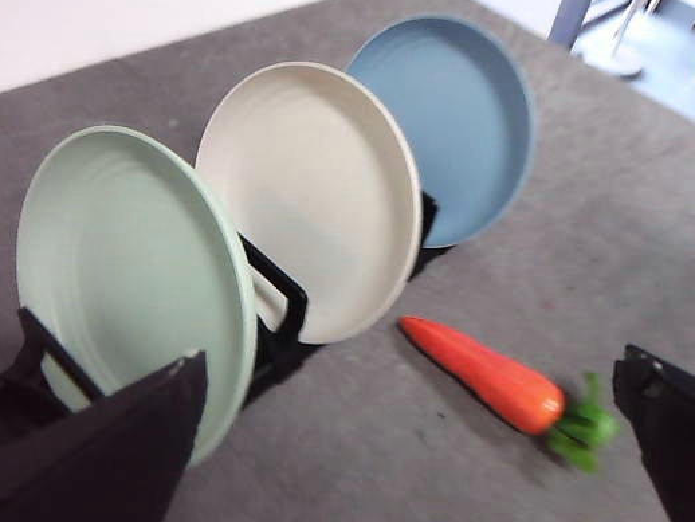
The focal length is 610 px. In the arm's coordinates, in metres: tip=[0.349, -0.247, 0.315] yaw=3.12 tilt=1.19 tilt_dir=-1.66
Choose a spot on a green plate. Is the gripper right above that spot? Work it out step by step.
Green plate: at (117, 259)
Going straight down, the gripper lands: below the image
Error right in the image: about -0.159 m
Error up in the image: about 0.205 m
Image right, in the arm's axes = (cos(yaw), sin(yaw)) = (cos(3.12), sin(3.12)) = (-1.000, 0.022)
Image up, in the arm's axes = (-sin(yaw), cos(yaw)) = (-0.022, -1.000)
Move = error right * image right + error up * image up = -0.159 * (-1.000, 0.022) + 0.205 * (-0.022, -1.000) = (0.154, -0.208) m
Goal = tip + move = (0.349, -0.247) + (0.154, -0.208) = (0.503, -0.455) m
Length of the move = sqrt(0.154^2 + (-0.208)^2) = 0.259 m
Lined up (within 0.02 m)? 0.259 >= 0.02, so no
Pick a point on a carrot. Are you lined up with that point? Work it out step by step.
Carrot: at (486, 377)
Going straight down, the gripper lands: below the image
Error right in the image: about 0.099 m
Error up in the image: about 0.187 m
Image right, in the arm's axes = (cos(yaw), sin(yaw)) = (cos(3.12), sin(3.12)) = (-1.000, 0.022)
Image up, in the arm's axes = (-sin(yaw), cos(yaw)) = (-0.022, -1.000)
Move = error right * image right + error up * image up = 0.099 * (-1.000, 0.022) + 0.187 * (-0.022, -1.000) = (-0.103, -0.185) m
Goal = tip + move = (0.349, -0.247) + (-0.103, -0.185) = (0.246, -0.432) m
Length of the move = sqrt((-0.103)^2 + (-0.185)^2) = 0.212 m
Lined up (within 0.02 m)? 0.212 >= 0.02, so no
